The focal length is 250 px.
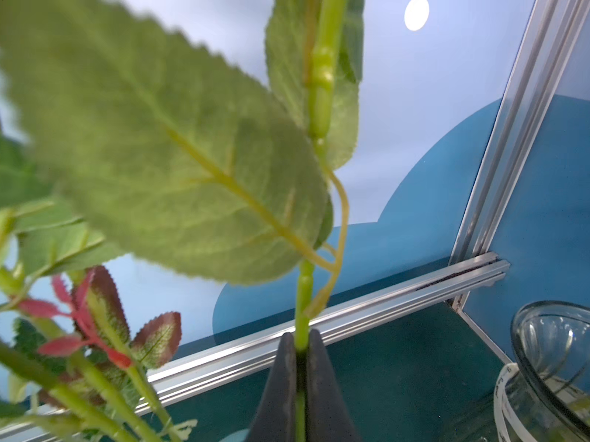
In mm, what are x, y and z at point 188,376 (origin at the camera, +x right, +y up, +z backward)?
(-125, -170, -300)

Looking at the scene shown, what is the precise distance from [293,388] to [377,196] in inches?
10.49

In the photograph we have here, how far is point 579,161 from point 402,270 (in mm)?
235

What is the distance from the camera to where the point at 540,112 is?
0.282 metres

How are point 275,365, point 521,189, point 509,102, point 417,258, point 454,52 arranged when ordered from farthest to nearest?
point 417,258 → point 521,189 → point 509,102 → point 454,52 → point 275,365

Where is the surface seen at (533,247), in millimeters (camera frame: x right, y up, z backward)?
(314, -32, -327)

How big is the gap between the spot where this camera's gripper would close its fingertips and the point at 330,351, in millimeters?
336

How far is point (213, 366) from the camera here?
306 millimetres

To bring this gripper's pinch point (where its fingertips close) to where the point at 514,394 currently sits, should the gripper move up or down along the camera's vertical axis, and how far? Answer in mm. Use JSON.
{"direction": "down", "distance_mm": 79}

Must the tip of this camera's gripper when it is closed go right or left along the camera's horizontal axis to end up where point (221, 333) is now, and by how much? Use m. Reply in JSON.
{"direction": "left", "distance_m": 0.101}

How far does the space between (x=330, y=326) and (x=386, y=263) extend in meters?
0.121

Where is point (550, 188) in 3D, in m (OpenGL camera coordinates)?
(0.309, 0.037, -0.296)

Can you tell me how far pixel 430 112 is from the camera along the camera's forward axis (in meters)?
0.278

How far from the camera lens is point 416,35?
0.234 m

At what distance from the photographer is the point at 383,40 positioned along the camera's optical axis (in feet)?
0.742

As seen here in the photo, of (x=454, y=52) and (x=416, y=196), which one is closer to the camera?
(x=454, y=52)

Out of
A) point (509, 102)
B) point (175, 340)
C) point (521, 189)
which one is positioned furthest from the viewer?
point (521, 189)

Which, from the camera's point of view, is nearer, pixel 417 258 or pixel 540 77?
pixel 540 77

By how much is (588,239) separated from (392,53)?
29.4cm

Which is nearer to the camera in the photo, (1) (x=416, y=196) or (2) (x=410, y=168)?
(2) (x=410, y=168)

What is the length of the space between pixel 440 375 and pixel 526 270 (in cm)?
18.0

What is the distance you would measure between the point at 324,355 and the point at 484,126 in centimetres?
36.0

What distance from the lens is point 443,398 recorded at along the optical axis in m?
0.342

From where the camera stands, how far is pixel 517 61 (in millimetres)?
272

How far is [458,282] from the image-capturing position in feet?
1.235

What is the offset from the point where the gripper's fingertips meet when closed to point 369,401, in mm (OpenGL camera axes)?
(100, -181, -247)

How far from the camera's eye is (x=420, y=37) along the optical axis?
0.235m
